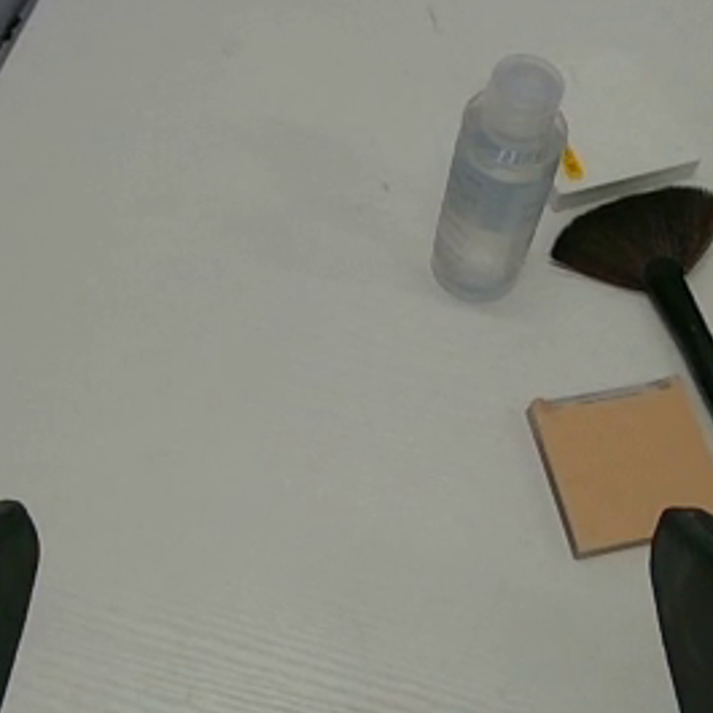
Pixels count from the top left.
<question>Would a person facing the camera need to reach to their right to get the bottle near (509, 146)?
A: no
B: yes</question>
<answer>A: no</answer>
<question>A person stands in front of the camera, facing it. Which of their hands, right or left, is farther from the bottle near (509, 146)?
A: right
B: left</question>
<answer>A: right</answer>
